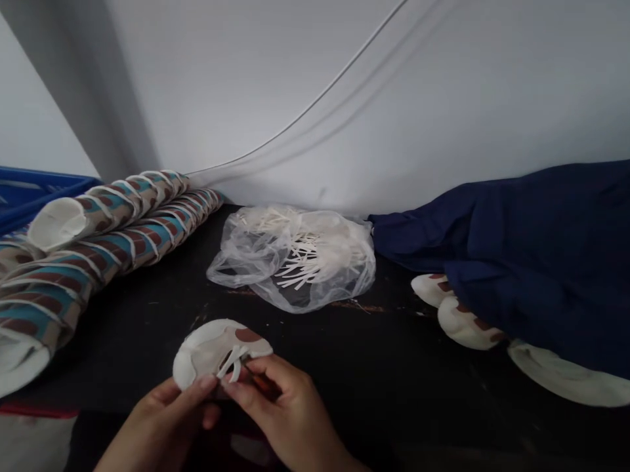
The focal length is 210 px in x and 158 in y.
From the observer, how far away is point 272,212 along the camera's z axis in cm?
54.9

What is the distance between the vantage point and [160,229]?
0.363 m

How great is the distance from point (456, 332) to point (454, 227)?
278 millimetres

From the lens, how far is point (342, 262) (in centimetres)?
46.8

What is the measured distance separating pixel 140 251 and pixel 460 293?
0.559 meters

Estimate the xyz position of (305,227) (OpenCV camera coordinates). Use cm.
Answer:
(-2.7, -2.7, 50.5)

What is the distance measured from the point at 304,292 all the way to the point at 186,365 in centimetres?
23.5

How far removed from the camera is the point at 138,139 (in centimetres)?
46.6

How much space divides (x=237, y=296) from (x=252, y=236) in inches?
7.78

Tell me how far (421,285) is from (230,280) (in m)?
0.389

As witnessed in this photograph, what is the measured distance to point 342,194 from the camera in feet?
2.121

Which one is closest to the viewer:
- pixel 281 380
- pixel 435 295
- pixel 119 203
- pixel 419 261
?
pixel 281 380

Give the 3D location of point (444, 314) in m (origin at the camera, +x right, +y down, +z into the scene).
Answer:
(0.210, 0.174, 0.386)

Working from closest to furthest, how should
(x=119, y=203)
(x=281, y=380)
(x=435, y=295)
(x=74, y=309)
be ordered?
(x=281, y=380) < (x=74, y=309) < (x=119, y=203) < (x=435, y=295)

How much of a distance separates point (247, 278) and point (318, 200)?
39.2cm

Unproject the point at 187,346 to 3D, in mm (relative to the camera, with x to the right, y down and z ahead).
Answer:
(-130, 151, 191)

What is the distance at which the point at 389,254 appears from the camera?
21.95 inches

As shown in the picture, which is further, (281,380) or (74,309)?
(74,309)

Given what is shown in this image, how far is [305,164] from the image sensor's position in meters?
0.562

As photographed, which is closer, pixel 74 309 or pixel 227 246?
pixel 74 309

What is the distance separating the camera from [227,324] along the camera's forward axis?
0.234m

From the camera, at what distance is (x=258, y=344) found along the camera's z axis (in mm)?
233

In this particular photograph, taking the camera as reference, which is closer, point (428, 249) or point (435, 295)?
point (435, 295)
